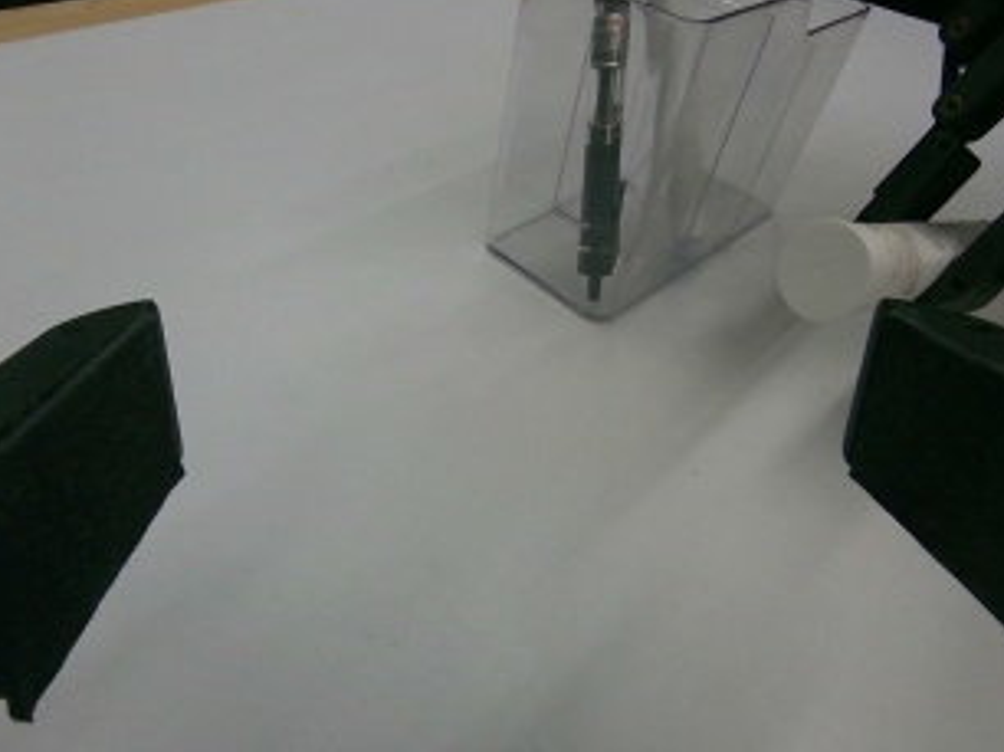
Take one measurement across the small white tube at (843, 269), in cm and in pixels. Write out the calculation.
True size ≈ 4.6 cm
Endpoints: (779, 269), (943, 269)
Size in the image = 943 - 779 = 164 px
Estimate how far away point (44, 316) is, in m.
0.23
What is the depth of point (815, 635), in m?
0.17
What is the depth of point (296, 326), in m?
0.23
